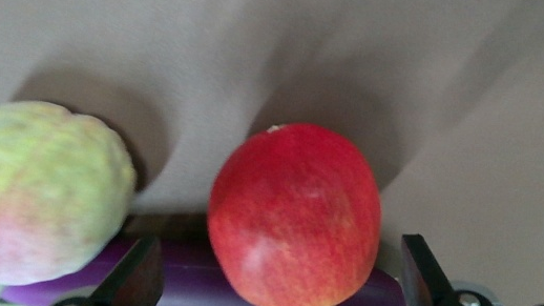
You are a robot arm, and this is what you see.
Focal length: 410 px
Input: Tell me the horizontal and vertical moves to align the end effector with the peach at pixel (44, 188). Roughly is fine.
Output: Left 9 cm, then up 3 cm.
Input: Where does the purple eggplant at pixel (170, 299) sit relative to the end effector, in its frame, along all three axes? Roughly is fine.
Output: Left 6 cm, then down 4 cm, then forward 3 cm.
